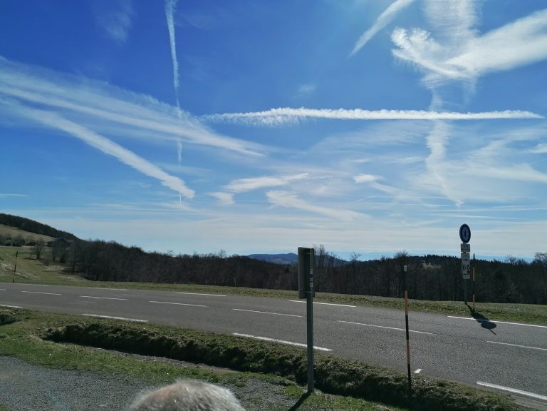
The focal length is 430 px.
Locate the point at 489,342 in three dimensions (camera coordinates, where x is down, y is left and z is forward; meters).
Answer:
(3.16, -5.00, 9.94)

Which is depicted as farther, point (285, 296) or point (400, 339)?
point (285, 296)

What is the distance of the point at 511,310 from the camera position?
14461mm

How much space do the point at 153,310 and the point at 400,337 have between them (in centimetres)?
906

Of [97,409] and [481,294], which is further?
[481,294]

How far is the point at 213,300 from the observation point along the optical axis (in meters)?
18.2

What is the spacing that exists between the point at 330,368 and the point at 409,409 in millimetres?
1719

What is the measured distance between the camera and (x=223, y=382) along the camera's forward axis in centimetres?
711

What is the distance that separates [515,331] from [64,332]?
481 inches

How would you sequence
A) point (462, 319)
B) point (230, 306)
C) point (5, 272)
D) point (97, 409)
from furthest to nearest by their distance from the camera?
point (5, 272) > point (230, 306) > point (462, 319) > point (97, 409)

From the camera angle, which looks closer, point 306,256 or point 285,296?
point 306,256

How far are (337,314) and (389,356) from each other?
528 cm

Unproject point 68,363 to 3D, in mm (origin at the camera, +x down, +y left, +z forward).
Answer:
(3020, 3933, 8219)

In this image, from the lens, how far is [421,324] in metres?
12.2

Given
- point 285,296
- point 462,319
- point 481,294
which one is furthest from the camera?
point 481,294

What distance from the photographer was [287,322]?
12891 millimetres

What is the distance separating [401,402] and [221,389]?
6103 millimetres

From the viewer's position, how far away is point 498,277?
6656cm

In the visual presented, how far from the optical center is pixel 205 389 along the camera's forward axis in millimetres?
1441

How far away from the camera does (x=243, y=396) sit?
6.46 meters

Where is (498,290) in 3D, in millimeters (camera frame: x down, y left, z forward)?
(12617, -33593, 64188)

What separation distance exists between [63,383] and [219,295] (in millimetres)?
12901

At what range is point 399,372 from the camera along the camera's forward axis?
7562 mm
